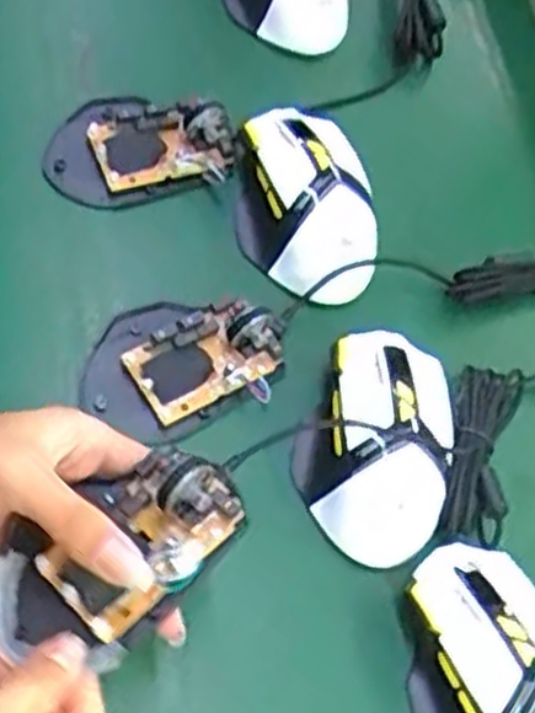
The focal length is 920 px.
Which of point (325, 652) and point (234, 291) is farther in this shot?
point (234, 291)

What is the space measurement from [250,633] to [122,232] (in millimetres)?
227

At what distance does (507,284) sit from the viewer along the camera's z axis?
0.529 meters

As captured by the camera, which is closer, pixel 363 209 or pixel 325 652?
pixel 325 652

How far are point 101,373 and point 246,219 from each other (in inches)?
4.90

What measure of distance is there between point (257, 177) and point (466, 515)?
212 mm

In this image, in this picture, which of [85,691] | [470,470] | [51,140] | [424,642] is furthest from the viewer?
[51,140]

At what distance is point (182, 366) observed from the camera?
468 mm

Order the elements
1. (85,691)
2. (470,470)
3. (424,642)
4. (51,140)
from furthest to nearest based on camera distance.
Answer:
(51,140)
(470,470)
(424,642)
(85,691)

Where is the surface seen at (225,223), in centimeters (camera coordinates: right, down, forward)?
(-2.5, -7.4, 52.6)

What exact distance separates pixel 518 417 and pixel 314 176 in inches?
6.71

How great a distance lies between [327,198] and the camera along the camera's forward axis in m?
0.509

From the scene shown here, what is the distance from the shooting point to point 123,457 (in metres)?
0.380

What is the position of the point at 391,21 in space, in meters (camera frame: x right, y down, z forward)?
(0.075, -0.207, 0.607)

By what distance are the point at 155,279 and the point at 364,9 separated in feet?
0.838

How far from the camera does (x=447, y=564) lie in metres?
0.443

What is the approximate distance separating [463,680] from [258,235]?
0.823ft

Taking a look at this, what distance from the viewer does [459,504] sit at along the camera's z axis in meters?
0.461

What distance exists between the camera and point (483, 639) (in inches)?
16.38

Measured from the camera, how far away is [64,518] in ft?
1.077

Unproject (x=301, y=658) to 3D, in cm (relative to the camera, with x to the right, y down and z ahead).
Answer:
(1.6, 14.0, 42.3)

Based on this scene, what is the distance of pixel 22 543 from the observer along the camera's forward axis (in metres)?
0.361

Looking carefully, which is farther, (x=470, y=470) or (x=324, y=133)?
(x=324, y=133)
